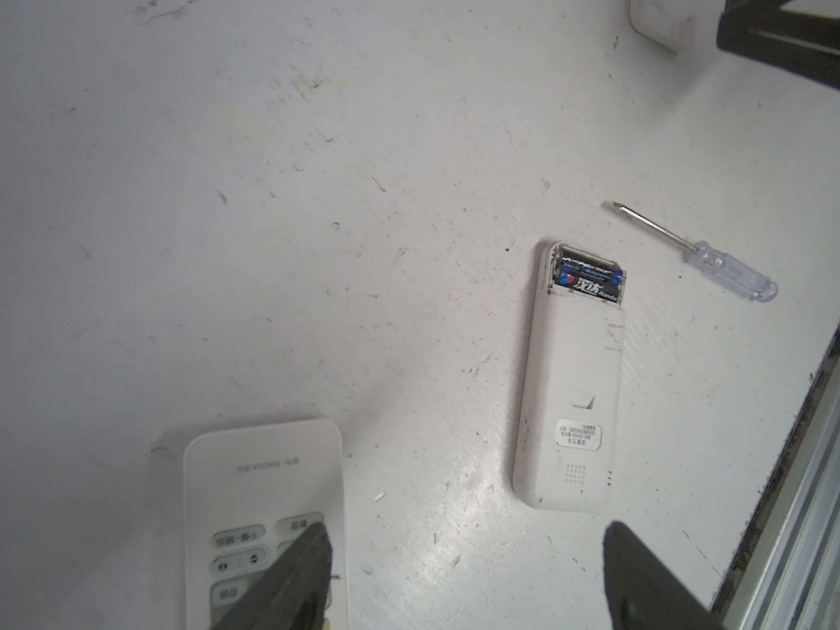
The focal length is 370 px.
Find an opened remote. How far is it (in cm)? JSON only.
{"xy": [571, 391], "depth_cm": 19.3}
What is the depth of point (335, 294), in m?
0.173
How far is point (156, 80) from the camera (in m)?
0.158
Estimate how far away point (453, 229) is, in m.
0.198
